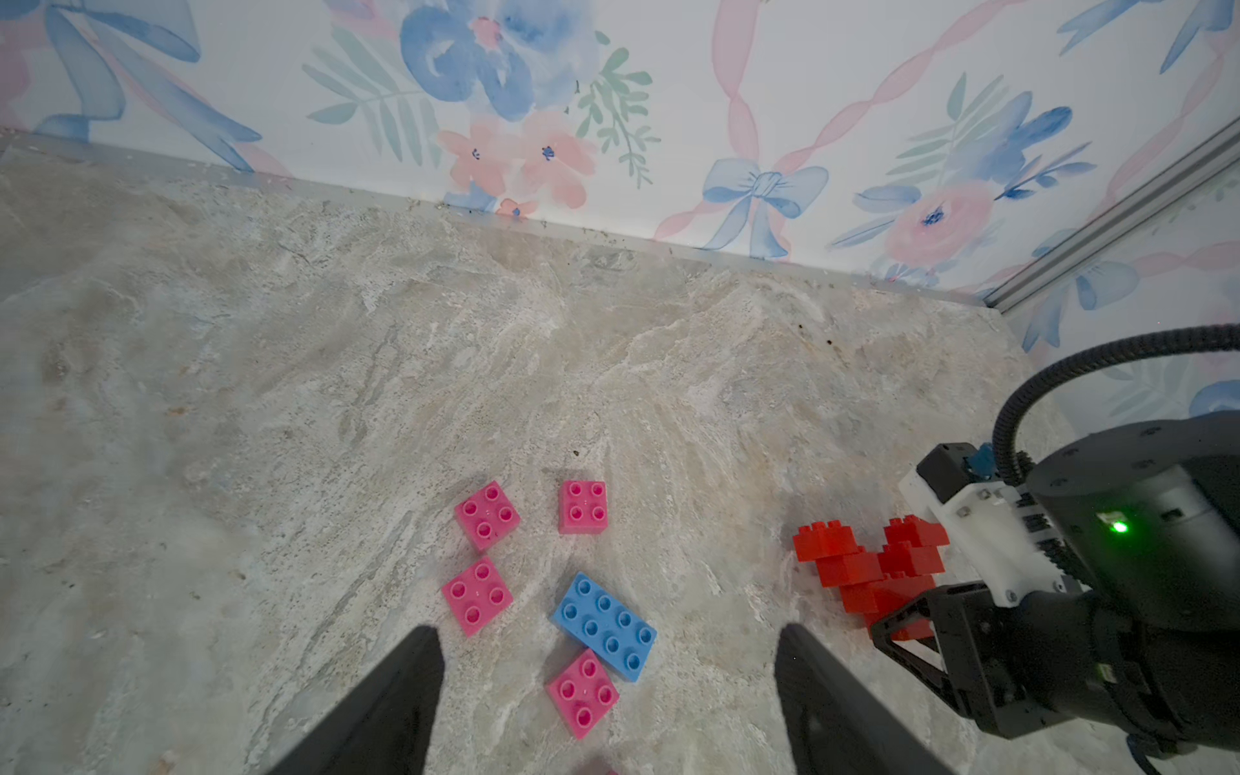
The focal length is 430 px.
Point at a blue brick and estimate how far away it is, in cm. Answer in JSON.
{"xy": [604, 634], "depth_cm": 27.3}
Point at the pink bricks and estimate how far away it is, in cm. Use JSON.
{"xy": [487, 515], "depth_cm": 28.5}
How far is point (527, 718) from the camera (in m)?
0.257
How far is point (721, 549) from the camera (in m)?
0.343
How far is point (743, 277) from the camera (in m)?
0.515
